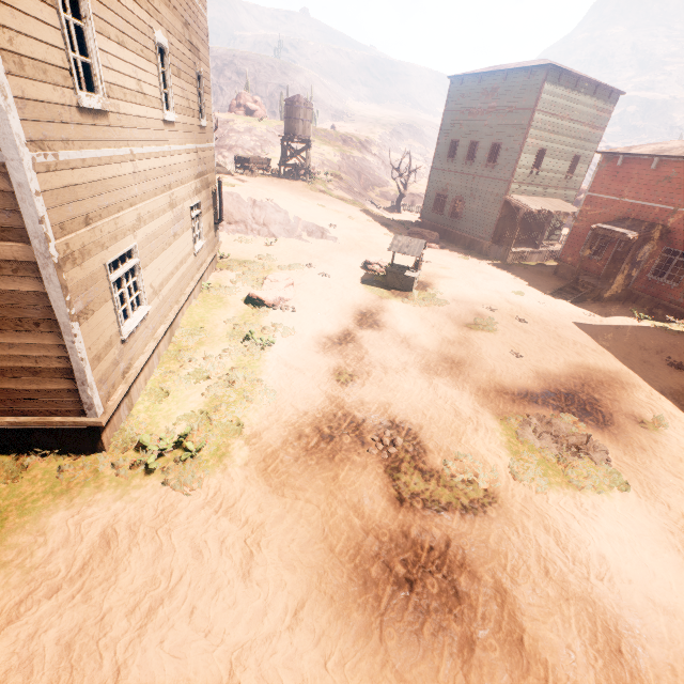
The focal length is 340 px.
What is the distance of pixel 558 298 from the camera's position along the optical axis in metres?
18.0

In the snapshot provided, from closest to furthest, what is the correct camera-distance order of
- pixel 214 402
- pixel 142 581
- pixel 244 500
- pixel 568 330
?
pixel 142 581
pixel 244 500
pixel 214 402
pixel 568 330

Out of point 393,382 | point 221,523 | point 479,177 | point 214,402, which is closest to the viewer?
point 221,523

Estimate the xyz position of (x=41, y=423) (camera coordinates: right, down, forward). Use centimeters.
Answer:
(-505, 137, 575)

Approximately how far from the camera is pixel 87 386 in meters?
5.59

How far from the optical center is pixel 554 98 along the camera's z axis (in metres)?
21.0

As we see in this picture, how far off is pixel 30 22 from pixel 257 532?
7.43 metres

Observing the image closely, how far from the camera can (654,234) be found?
1617 cm

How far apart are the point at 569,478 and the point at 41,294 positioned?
1016 cm

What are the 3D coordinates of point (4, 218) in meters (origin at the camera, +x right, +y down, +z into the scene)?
(-4.21, -1.54, 4.27)

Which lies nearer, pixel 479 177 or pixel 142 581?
pixel 142 581

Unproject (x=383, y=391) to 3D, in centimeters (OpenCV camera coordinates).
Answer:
(112, 135, 932)

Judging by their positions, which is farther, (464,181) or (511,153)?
(464,181)

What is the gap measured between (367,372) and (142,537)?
6444mm

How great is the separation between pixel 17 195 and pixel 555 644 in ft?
30.1

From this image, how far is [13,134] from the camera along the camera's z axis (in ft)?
12.6

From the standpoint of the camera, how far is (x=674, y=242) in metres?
16.3

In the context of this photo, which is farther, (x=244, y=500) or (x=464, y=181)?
(x=464, y=181)

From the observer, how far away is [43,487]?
580 centimetres

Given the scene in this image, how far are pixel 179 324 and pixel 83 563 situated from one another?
7.12 metres

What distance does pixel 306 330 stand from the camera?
11.8 metres

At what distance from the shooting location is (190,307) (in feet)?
38.9

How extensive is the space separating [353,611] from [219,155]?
4539 centimetres
